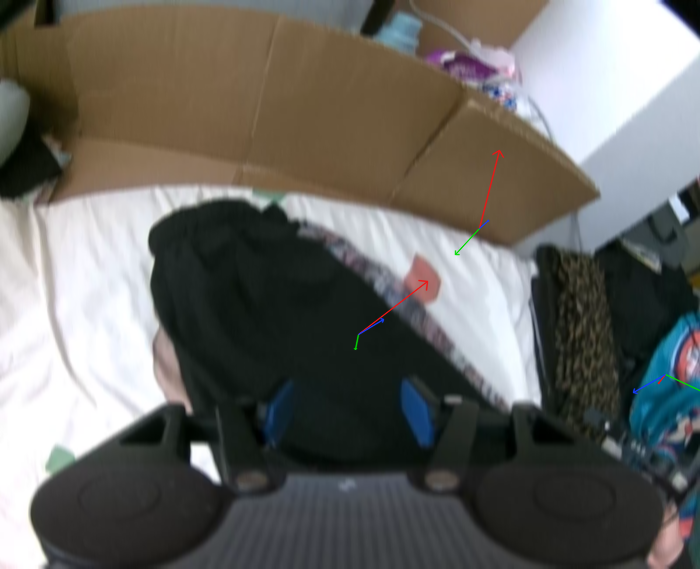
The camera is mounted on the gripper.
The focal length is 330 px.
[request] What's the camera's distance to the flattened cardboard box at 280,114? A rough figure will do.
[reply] Roughly 331 millimetres from the viewpoint.
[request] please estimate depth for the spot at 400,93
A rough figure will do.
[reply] 287 millimetres.
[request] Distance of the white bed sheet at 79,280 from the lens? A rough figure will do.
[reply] Close to 253 millimetres.
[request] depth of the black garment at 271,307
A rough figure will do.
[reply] Roughly 313 millimetres.
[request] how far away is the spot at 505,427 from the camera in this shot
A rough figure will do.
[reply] About 83 millimetres from the camera.
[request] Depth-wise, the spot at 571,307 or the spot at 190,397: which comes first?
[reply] The spot at 190,397 is closer to the camera.
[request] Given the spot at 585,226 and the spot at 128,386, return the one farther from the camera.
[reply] Farther: the spot at 585,226
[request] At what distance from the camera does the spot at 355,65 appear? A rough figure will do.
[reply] About 263 millimetres from the camera.
